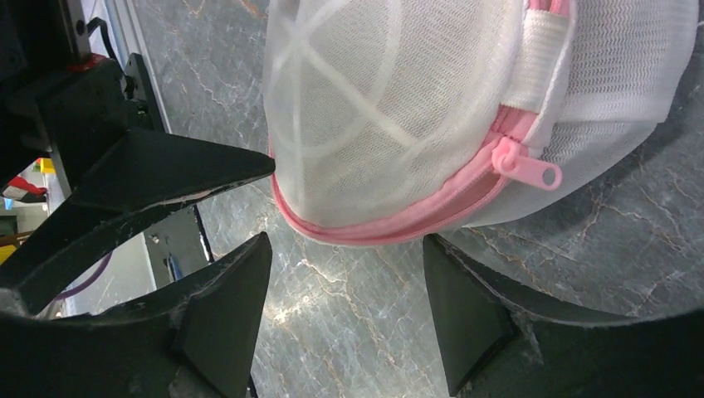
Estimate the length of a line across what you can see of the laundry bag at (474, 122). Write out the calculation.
Real size ≈ 14.3 cm
Opposite edges: (267, 122), (657, 122)
Apparent size = 657 - 267 = 390 px
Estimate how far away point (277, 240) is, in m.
0.27
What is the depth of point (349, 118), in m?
0.13
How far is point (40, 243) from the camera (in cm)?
13.2
